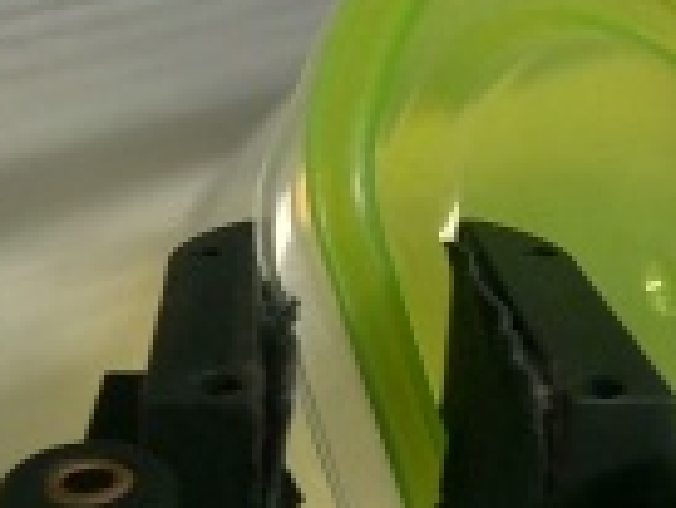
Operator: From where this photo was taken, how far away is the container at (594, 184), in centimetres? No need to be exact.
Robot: 15
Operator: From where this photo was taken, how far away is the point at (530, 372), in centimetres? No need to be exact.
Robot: 8
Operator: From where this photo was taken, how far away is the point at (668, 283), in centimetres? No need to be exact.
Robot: 16
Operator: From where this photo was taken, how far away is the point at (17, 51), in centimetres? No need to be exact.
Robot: 21
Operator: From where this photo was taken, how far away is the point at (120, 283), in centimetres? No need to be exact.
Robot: 19
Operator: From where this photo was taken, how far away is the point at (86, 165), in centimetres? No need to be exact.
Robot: 20
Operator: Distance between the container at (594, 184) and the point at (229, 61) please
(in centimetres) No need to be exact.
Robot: 11
